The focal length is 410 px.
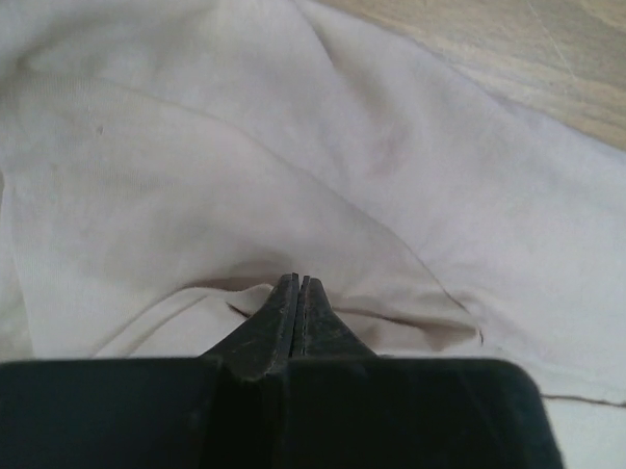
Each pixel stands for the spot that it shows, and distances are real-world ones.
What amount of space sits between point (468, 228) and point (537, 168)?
1.44 inches

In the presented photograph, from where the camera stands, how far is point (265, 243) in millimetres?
167

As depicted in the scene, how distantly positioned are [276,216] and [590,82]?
5.23 inches

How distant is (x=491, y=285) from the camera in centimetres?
18.6

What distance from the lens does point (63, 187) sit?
15.5 centimetres

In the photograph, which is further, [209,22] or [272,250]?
[272,250]

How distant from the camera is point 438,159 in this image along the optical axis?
6.28 inches

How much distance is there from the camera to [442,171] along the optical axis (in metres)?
0.161

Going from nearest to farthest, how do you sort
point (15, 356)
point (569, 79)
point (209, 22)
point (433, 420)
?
point (433, 420)
point (209, 22)
point (569, 79)
point (15, 356)

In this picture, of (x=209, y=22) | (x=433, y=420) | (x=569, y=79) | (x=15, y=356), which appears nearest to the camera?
(x=433, y=420)

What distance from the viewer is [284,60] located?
14.0 centimetres

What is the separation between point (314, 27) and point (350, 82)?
0.022 meters

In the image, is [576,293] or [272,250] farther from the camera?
[576,293]

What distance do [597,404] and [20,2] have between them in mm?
314

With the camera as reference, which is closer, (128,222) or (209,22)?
(209,22)

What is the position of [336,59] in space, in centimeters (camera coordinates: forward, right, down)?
(14.5, 0.8, -6.2)

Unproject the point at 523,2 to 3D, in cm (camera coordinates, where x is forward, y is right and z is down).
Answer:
(14.3, 7.5, -8.2)

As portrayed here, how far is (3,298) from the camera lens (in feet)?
0.554

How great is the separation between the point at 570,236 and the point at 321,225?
11.4 centimetres

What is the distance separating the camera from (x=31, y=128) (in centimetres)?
14.3

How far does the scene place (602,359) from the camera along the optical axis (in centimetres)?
21.2

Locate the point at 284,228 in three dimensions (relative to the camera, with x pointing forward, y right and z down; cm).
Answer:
(16.5, -1.1, -0.2)

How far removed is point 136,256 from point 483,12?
16.1cm
